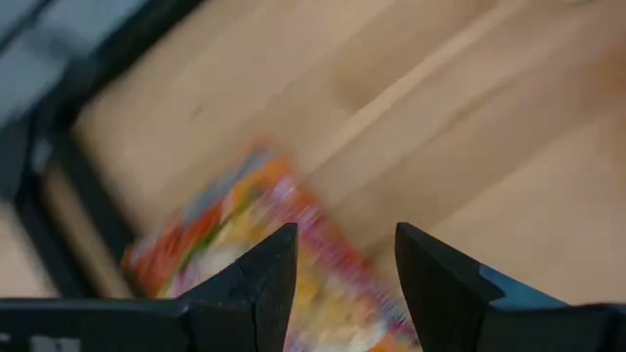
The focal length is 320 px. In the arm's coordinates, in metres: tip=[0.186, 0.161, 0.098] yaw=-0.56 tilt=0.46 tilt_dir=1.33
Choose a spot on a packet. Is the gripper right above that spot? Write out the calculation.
Packet: at (364, 328)
Going straight down, the gripper lands at: (356, 221)
Gap right in the picture ≈ 0.004 m
Gap up in the picture ≈ -0.061 m
Picture right, in the arm's axes = (cos(yaw), sin(yaw)) = (cos(-0.56), sin(-0.56)) = (0.847, -0.531)
Picture up, in the arm's axes = (-sin(yaw), cos(yaw)) = (0.531, 0.847)
Move = gap right * picture right + gap up * picture up = 0.004 * (0.847, -0.531) + (-0.061) * (0.531, 0.847) = (-0.029, -0.054) m
New position = tip + move = (0.186, 0.161) + (-0.029, -0.054) = (0.157, 0.107) m
Distance to move = sqrt((-0.029)^2 + (-0.054)^2) = 0.061 m
Lined up (within 0.02 m)? 0.061 >= 0.02, so no
